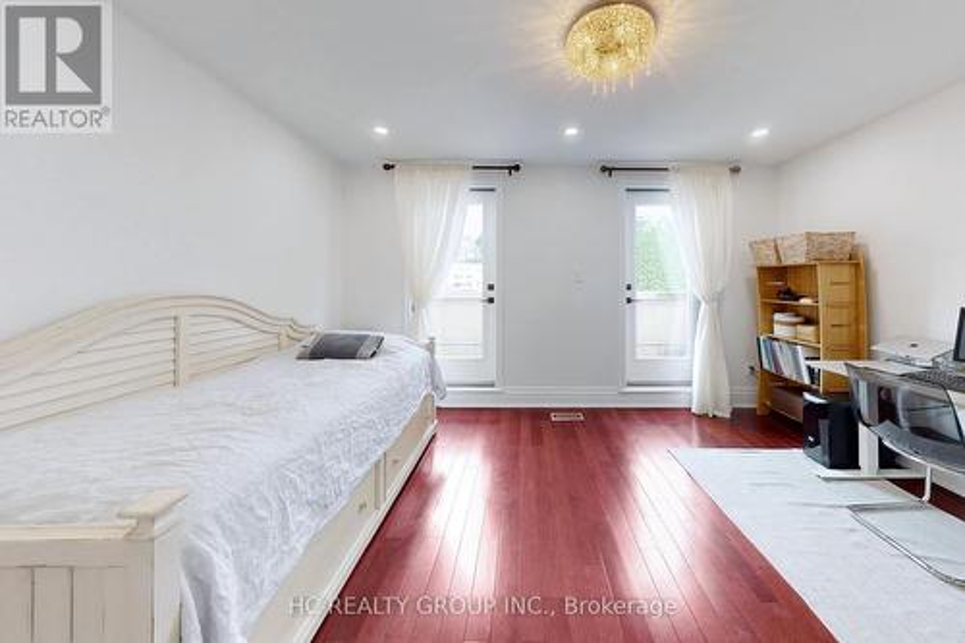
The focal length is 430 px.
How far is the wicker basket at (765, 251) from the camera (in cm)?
377.2
